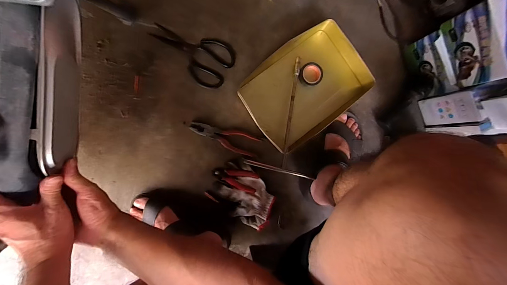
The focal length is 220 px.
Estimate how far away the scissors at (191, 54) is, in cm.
55.0
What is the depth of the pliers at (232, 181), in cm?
56.5
